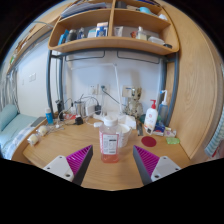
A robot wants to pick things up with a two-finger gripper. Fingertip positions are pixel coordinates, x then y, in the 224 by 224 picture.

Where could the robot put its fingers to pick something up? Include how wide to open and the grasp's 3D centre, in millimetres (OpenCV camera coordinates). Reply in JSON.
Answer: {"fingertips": [[98, 132], [124, 124]], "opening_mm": 85, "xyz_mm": [0, 47, 247]}

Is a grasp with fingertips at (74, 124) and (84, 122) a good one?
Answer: No

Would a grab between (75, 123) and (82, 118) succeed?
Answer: No

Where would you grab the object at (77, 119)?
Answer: [[73, 121], [84, 120]]

